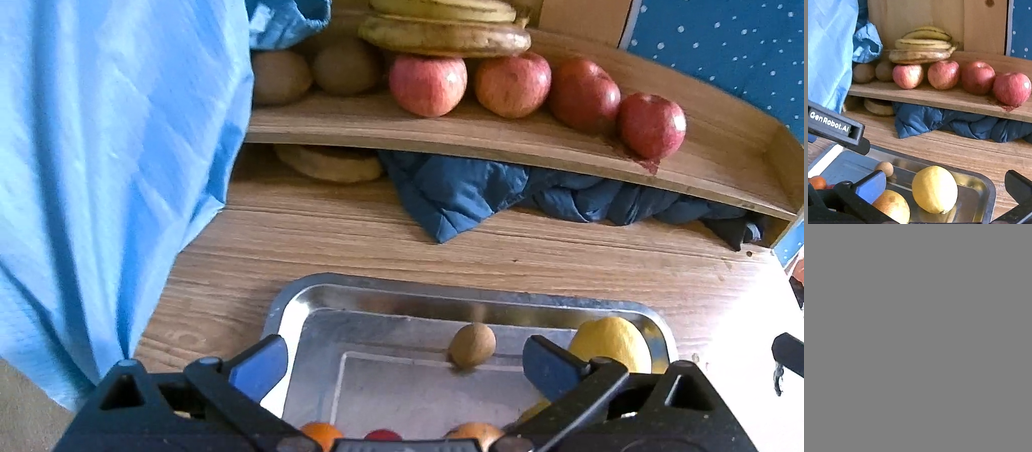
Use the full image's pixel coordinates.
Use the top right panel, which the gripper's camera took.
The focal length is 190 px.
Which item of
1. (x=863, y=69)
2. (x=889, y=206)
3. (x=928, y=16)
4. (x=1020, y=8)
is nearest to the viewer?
(x=889, y=206)

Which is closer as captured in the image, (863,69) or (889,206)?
(889,206)

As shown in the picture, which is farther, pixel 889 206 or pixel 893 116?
pixel 893 116

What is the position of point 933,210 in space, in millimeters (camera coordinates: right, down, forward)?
(14, 116, 202)

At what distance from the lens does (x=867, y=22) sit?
1.498 ft

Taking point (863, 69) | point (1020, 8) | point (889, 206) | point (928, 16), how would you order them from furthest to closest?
1. point (863, 69)
2. point (928, 16)
3. point (1020, 8)
4. point (889, 206)

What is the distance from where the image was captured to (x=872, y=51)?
43.2 cm

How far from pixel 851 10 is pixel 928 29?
0.217m

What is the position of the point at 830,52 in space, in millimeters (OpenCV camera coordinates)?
(-213, -141, 395)

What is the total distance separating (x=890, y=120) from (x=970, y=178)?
0.231m

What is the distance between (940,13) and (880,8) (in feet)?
0.543

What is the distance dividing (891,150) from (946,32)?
0.272 m

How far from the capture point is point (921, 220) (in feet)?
0.687

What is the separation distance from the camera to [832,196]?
0.078 m

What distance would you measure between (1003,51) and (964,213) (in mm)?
312

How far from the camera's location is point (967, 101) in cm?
33.2

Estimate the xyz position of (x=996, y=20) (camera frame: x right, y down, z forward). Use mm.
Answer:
(145, -187, 322)

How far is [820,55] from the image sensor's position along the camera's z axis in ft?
1.264

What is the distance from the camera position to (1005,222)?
5.1 centimetres

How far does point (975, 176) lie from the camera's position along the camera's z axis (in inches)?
9.63

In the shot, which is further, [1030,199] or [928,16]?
[928,16]

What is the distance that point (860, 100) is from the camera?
509 mm

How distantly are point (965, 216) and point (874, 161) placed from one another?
0.175 m
